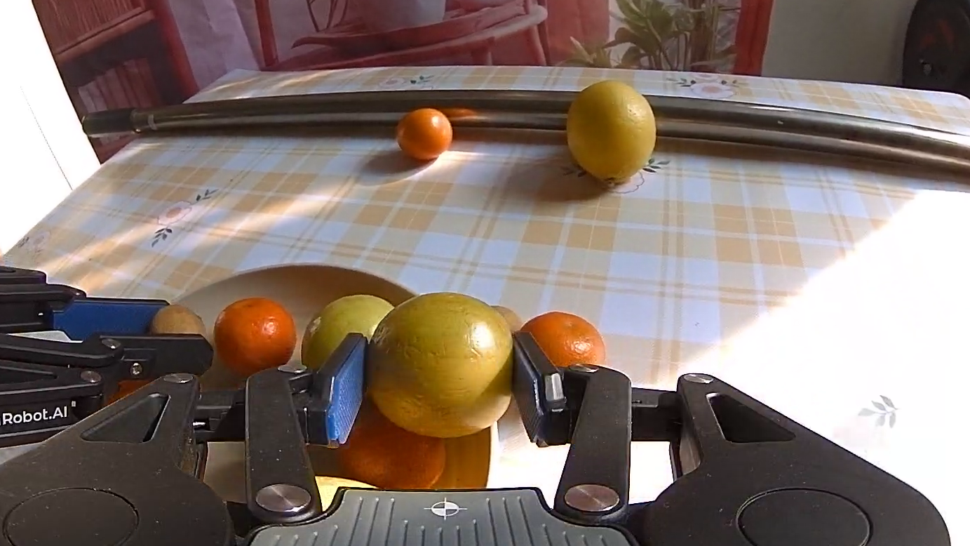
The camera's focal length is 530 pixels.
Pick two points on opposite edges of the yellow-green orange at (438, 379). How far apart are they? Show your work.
True span ≈ 3.8 cm
Opposite edges: (436, 436), (442, 292)
Apparent span = √((442 − 436)² + (436 − 292)²) = 144 px
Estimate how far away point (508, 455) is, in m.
0.18
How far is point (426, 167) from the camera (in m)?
0.36
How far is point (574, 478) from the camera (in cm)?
6.1
